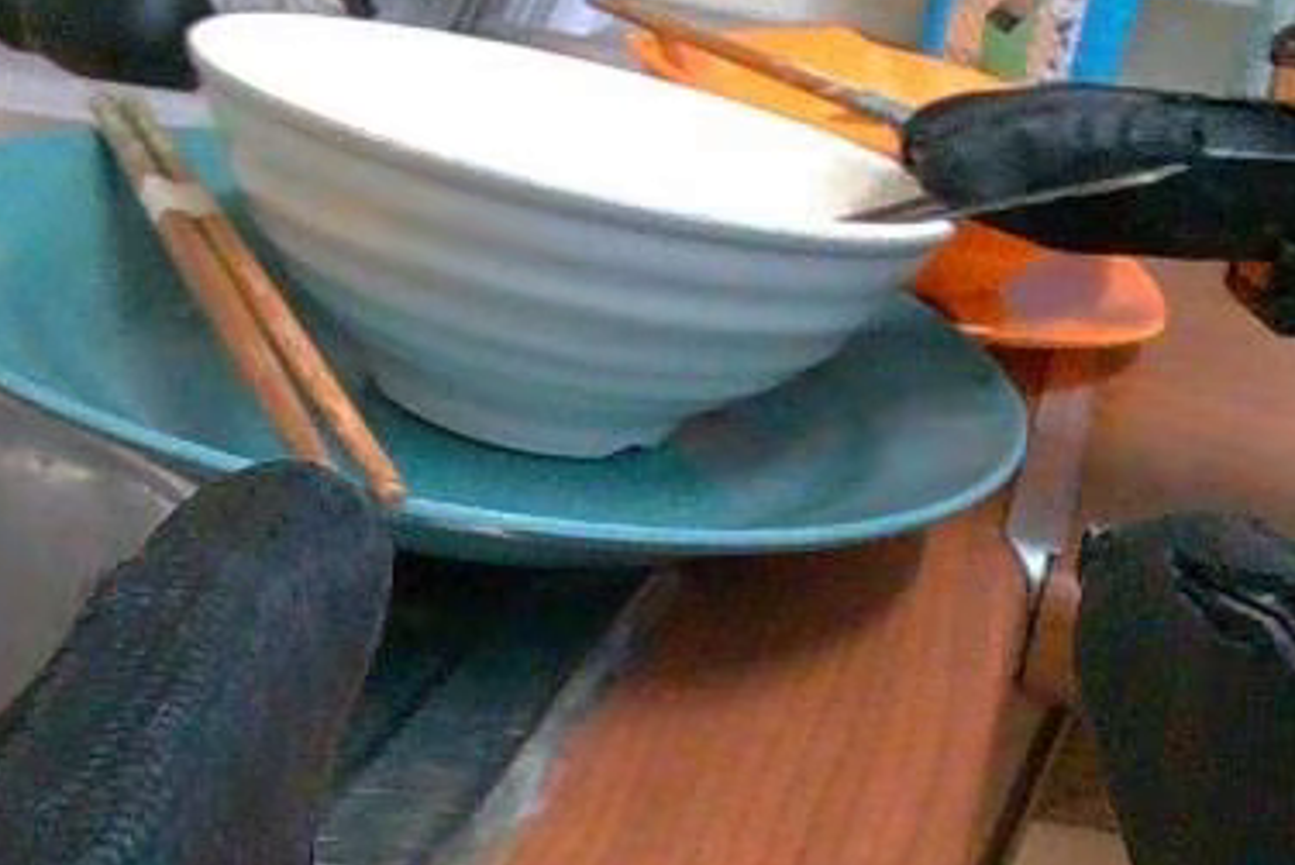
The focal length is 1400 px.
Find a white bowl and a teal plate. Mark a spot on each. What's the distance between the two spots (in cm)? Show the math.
White bowl: at (573, 253), depth: about 22.7 cm
Teal plate: at (15, 253), depth: about 28.0 cm
Difference in the image plane: about 11.3 cm
Depth difference = 28.0 - 22.7 = 5.3 cm
Straight-line distance = sqrt(difference in the image plane^2 + depth difference^2) = sqrt(11.3^2 + 5.3^2) = 12.5 cm
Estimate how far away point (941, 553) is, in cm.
30.1
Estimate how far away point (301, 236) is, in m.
0.25
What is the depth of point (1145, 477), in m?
0.36
